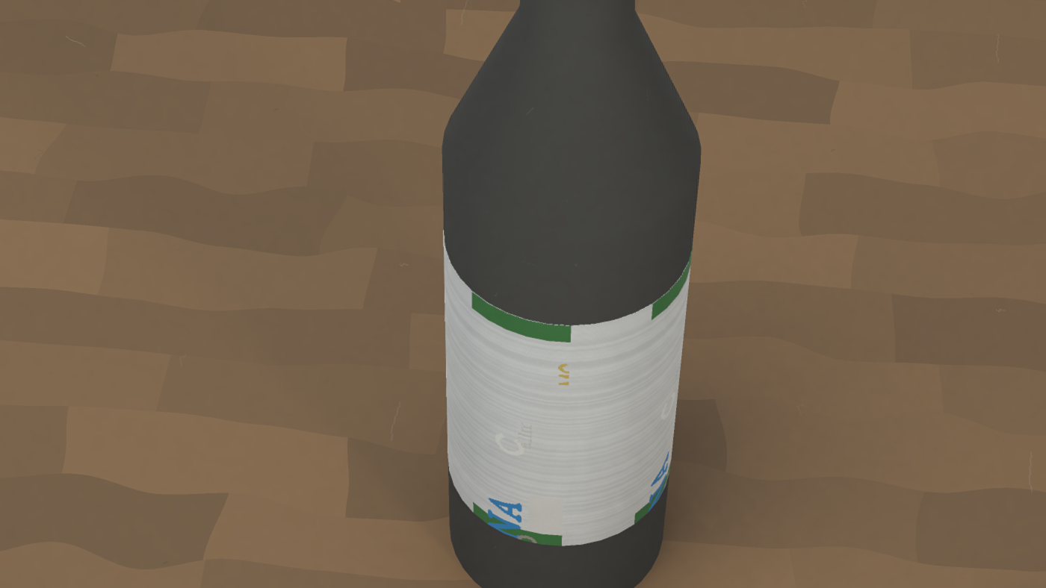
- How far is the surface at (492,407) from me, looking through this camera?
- Roughly 69.1cm
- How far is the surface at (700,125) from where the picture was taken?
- Roughly 92.7cm
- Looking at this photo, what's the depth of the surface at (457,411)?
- Roughly 71.4cm
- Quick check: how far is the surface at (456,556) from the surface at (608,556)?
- Roughly 6.3cm
